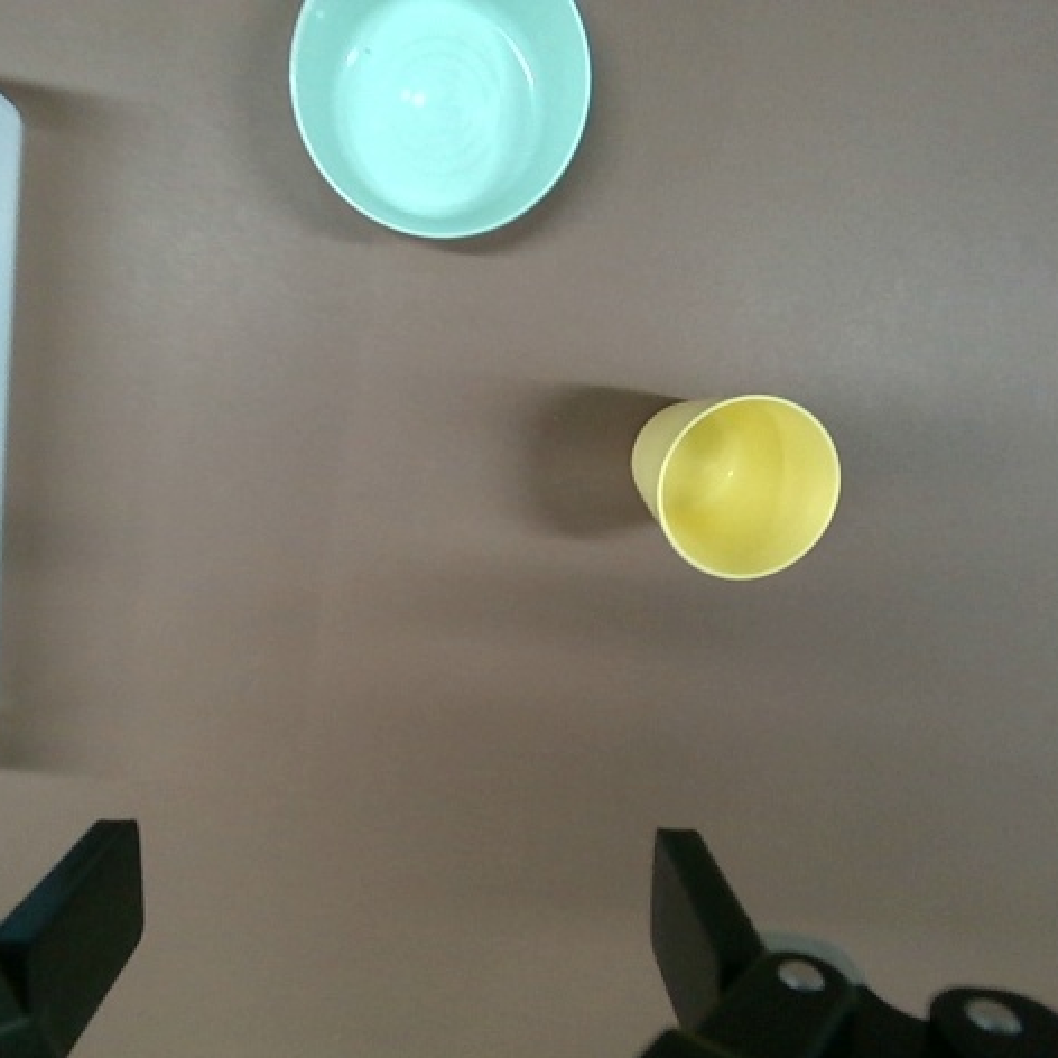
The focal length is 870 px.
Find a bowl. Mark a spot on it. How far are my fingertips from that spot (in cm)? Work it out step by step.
Where the fingertips would meet: at (398, 875), depth ≈ 16.4 cm
Bowl: at (440, 101), depth ≈ 38.5 cm
Forward = object depth − fingertip depth = 38.5 − 16.4 = 22.1 cm
Right of the fingertips ≈ 0.5 cm
Down from the fingertips ≈ -26.1 cm
Straight-line distance = √(forward² + right² + down²) = √(22.1² + 0.5² + (-26.1)²) = 34.2 cm
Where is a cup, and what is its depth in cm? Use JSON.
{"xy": [743, 485], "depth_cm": 41.9}
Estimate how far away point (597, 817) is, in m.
0.480
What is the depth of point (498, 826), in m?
0.479
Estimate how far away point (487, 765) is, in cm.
46.8
